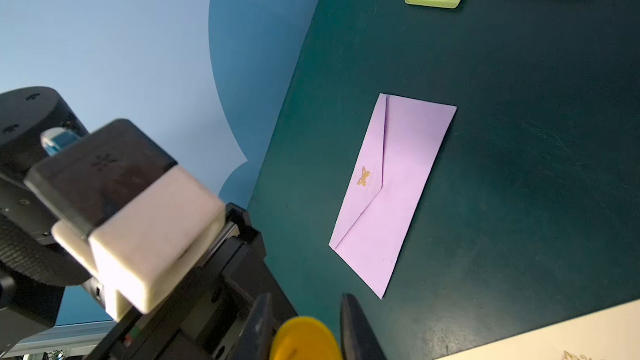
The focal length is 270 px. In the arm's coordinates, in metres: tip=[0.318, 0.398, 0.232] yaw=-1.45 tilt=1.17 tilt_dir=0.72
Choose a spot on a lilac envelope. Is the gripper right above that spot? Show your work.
Lilac envelope: at (408, 125)
Going straight down, the gripper lands at: (527, 297)
Gap right in the image ~ -0.071 m
Gap up in the image ~ 0.178 m
Image right, in the arm's axes = (cos(yaw), sin(yaw)) = (cos(-1.45), sin(-1.45)) = (0.121, -0.993)
Image up, in the arm's axes = (-sin(yaw), cos(yaw)) = (0.993, 0.121)
Move = gap right * image right + gap up * image up = -0.071 * (0.121, -0.993) + 0.178 * (0.993, 0.121) = (0.168, 0.092) m
Target = tip + move = (0.318, 0.398) + (0.168, 0.092) = (0.486, 0.490) m
Distance to move = sqrt(0.168**2 + 0.092**2) = 0.192 m
Lined up (within 0.02 m)? 0.192 >= 0.02, so no
